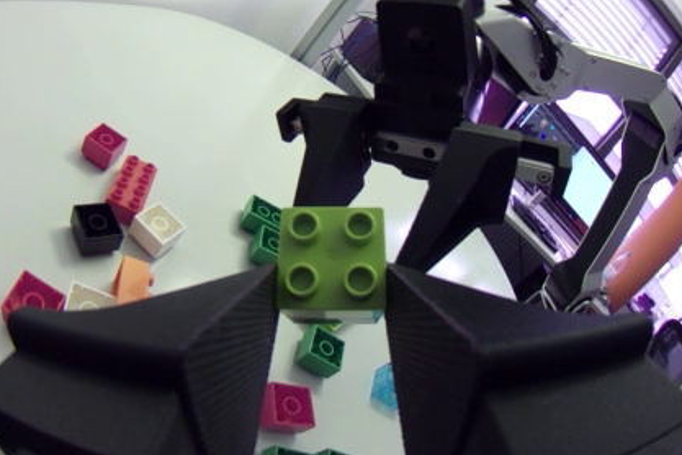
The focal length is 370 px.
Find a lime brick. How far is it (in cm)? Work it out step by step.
Pixel: (331, 249)
Opposite edges: (277, 264), (385, 264)
Size in the image = 385 - 277 = 108 px
Real size ≈ 3.1 cm
Depth = focal length × real size / size in the image = 370 × 3.1 / 108 = 10.6 cm
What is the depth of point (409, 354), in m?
0.07
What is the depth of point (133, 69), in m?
0.44
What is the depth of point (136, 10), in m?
0.59
